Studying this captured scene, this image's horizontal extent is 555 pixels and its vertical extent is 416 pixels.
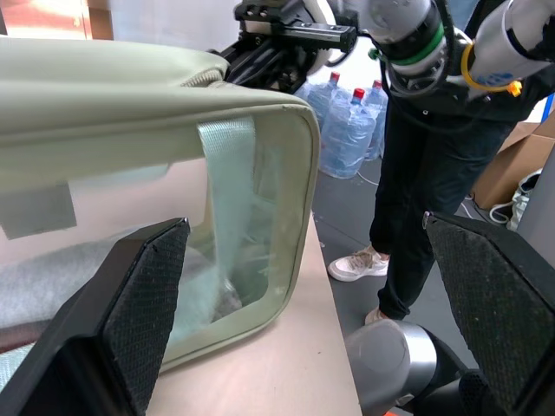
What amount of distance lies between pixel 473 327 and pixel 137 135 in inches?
4.75

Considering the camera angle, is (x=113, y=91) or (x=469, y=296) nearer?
(x=469, y=296)

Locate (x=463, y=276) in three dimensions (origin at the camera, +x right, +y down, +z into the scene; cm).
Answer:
(4.5, 1.6, 8.2)

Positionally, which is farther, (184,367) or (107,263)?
(184,367)

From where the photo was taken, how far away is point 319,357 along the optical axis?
224 mm

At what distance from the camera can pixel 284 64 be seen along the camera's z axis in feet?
0.803

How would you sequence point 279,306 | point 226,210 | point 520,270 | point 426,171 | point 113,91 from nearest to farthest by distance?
1. point 520,270
2. point 113,91
3. point 226,210
4. point 279,306
5. point 426,171

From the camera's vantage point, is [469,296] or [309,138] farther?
[309,138]

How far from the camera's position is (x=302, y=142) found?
6.99 inches

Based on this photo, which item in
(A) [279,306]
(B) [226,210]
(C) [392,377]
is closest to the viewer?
(B) [226,210]

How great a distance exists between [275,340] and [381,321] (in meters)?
0.207

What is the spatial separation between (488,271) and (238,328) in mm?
178

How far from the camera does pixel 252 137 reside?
156 millimetres

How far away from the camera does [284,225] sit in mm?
207

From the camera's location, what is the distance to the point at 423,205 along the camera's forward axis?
850mm

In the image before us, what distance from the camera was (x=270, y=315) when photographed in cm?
23.1

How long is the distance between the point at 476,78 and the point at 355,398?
0.306 m

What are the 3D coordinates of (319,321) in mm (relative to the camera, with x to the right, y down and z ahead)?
(30, 81, 246)

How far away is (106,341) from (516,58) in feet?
1.174

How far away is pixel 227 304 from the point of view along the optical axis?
9.02 inches

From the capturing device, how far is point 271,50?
23.7 cm

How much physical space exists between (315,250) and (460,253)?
218mm

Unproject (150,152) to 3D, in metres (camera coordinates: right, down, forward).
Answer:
(-0.050, -0.022, 0.134)
